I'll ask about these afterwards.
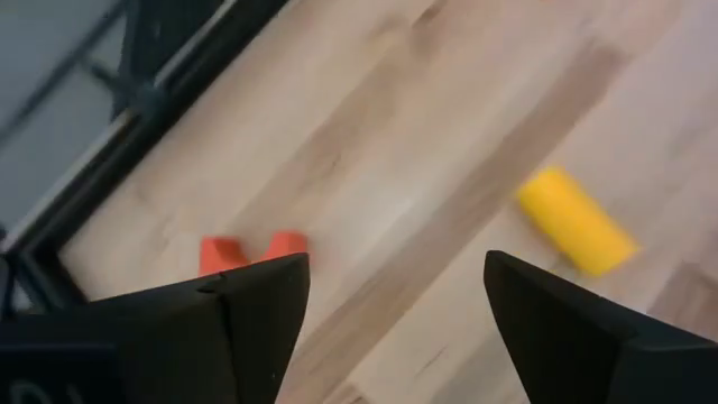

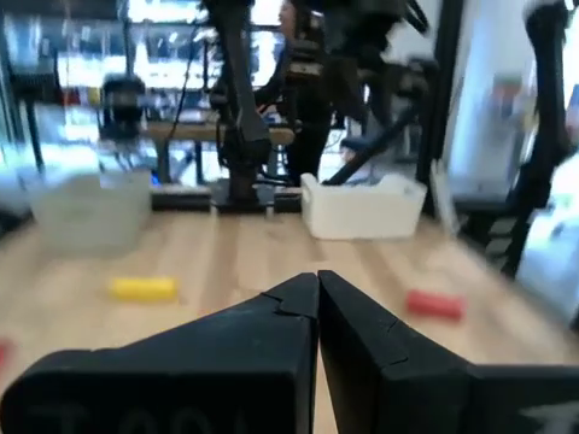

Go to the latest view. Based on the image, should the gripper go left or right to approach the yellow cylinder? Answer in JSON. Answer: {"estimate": "left"}
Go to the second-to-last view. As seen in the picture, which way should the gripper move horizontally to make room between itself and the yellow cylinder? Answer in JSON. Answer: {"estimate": "left"}
